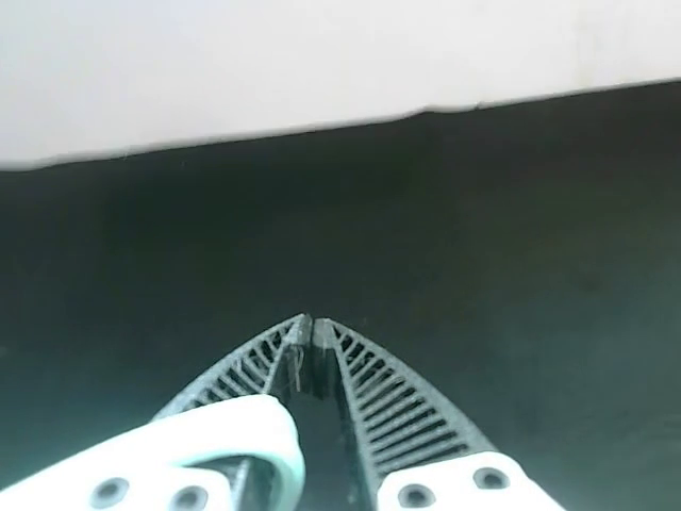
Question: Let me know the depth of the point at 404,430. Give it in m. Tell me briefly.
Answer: The z-distance from the camera to the point at 404,430 is 0.090 m.

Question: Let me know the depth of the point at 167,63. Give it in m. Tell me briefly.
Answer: The z-distance from the camera to the point at 167,63 is 0.435 m.

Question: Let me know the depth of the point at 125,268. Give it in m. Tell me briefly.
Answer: The z-distance from the camera to the point at 125,268 is 0.327 m.

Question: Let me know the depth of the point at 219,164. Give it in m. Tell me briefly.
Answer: The z-distance from the camera to the point at 219,164 is 0.379 m.

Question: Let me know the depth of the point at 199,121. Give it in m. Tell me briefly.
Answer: The z-distance from the camera to the point at 199,121 is 0.461 m.

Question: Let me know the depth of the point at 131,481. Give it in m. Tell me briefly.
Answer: The z-distance from the camera to the point at 131,481 is 0.073 m.

